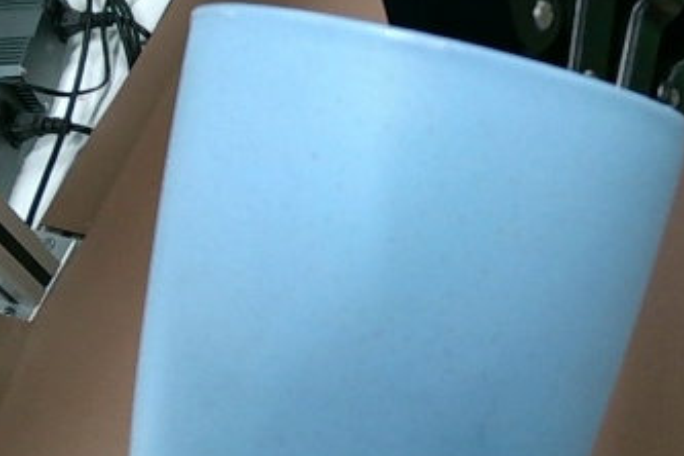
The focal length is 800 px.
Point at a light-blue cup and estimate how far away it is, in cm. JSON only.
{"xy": [409, 224], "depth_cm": 9.4}
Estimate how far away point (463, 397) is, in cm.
9.9
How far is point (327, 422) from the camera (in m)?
0.10
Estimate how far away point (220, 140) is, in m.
0.10
